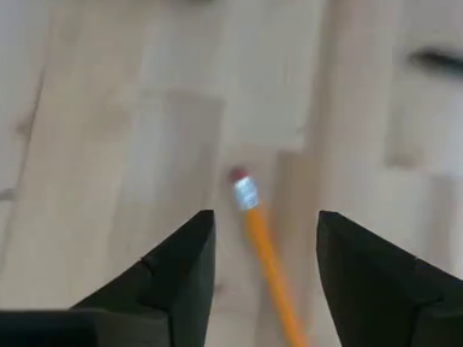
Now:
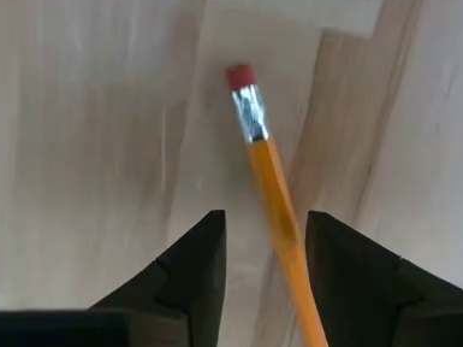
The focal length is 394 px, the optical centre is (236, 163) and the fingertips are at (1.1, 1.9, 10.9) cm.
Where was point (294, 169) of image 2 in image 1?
[271, 228]
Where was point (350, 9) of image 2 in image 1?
[290, 139]
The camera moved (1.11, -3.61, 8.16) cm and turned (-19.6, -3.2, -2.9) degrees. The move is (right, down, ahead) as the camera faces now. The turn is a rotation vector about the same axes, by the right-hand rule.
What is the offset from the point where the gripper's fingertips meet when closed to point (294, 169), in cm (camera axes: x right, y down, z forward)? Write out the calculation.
Match in image 1: (271, 228)
Lens distortion: small
With the camera's turn undone = (271, 228) rotated by (19.6, 3.2, 2.9) degrees = (294, 94)
Shift in y = 94 − 169 = -75 px
Pixels from centre = 94 − 163 = -69 px
Depth = (focal length × move down − pixels from centre × move ahead) ÷ shift = (394 × (-3.61) − (-69) × 8.16) ÷ (-75) = (-1422.34 − (-563.04)) ÷ (-75) = -859.3 ÷ (-75) = 11.5 cm
Right of the camera = (x − centre x) × depth ÷ focal length = (294 − 236) × 11.5 ÷ 394 = 1.7 cm
Down from the camera = (y − centre y) × depth ÷ focal length = (169 − 163) × 11.5 ÷ 394 = 0.2 cm
From the fingertips = (right, down, depth) − fingertips = (1.7, 0.2, 11.5) − (1.1, 1.9, 10.9) = (0.6, -1.7, 0.6) cm
Between the fingers? maybe
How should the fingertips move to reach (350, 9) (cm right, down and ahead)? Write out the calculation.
Match in image 1: (290, 139)
Lens distortion: small
With the camera's turn undone = (290, 139) rotated by (19.6, 3.2, 2.9) degrees = (323, -2)
Shift in x = 323 − 350 = -27 px
Pixels from centre = 323 − 236 = 87 px
Depth = (focal length × move right − pixels from centre × move ahead) ÷ shift = (394 × 1.11 − 87 × 8.16) ÷ (-27) = (437.34 − 709.92) ÷ (-27) = -272.58 ÷ (-27) = 10.1 cm
Right of the camera = (x − centre x) × depth ÷ focal length = (350 − 236) × 10.1 ÷ 394 = 2.9 cm
Down from the camera = (y − centre y) × depth ÷ focal length = (9 − 163) × 10.1 ÷ 394 = -3.9 cm
From the fingertips = (right, down, depth) − fingertips = (2.9, -3.9, 10.1) − (1.1, 1.9, 10.9) = (1.8, -5.8, -0.8) cm
Between the fingers? no
